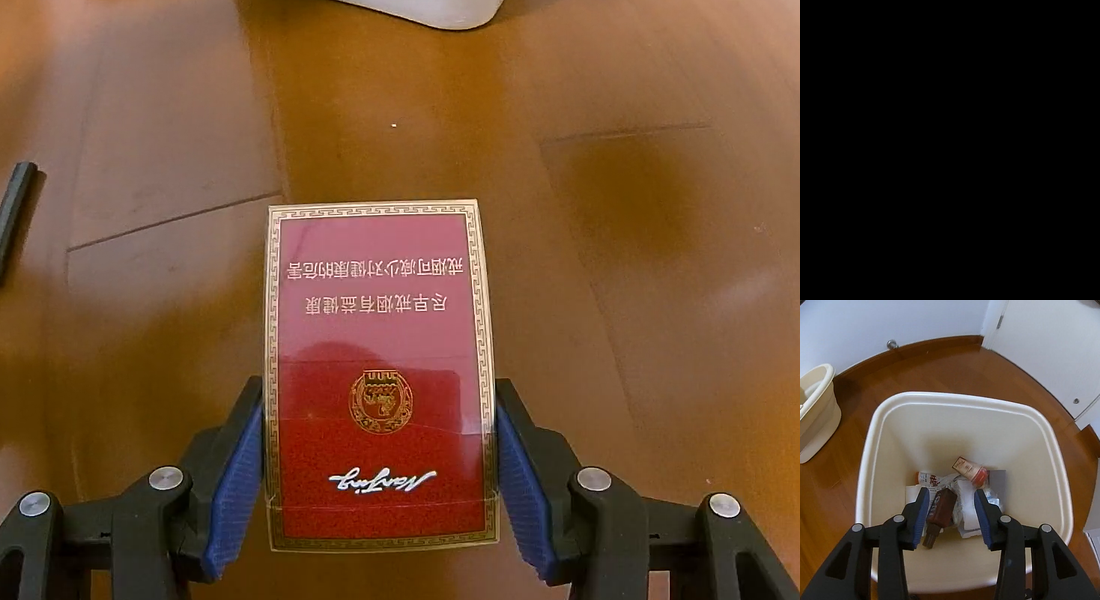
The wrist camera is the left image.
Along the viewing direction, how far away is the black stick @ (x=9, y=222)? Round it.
The z-distance from the camera to the black stick @ (x=9, y=222) is 21cm.
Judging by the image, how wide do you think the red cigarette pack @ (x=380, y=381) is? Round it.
The red cigarette pack @ (x=380, y=381) has a width of 5cm.
